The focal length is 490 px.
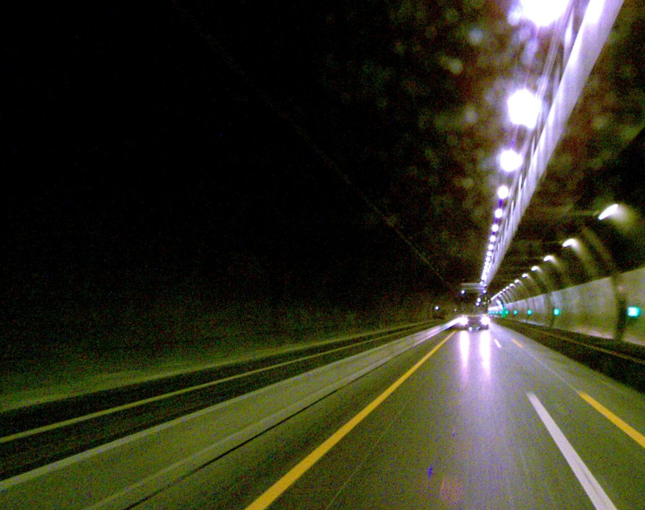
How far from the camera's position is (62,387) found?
550 inches

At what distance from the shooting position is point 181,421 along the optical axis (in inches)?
353

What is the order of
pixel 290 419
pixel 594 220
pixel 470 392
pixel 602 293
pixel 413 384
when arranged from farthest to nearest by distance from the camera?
pixel 602 293 → pixel 594 220 → pixel 413 384 → pixel 470 392 → pixel 290 419

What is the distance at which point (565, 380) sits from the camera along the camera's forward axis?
32.5ft

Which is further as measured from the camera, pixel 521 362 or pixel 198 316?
pixel 198 316

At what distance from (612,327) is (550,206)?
30.0 ft

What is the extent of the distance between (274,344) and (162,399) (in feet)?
47.7

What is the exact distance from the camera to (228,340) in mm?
21945

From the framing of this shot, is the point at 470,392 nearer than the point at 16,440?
No

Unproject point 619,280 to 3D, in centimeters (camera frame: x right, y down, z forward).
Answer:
(1300, 92, 1947)

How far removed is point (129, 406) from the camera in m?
11.0

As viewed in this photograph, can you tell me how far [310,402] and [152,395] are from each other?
5097 mm

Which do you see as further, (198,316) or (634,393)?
(198,316)

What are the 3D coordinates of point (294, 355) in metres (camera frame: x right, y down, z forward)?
(-1.05, 4.22, 21.86)

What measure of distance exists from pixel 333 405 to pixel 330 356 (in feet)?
35.6

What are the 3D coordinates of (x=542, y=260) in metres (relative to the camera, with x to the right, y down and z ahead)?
(15.72, 0.15, 33.46)

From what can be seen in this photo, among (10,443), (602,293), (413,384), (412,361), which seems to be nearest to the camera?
(10,443)

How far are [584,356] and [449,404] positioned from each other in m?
8.59

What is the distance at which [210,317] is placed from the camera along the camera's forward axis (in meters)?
21.1

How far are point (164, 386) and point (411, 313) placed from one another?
6424cm

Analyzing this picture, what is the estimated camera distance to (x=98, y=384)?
1439 cm

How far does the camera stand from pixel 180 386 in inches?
532

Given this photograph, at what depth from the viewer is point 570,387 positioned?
354 inches
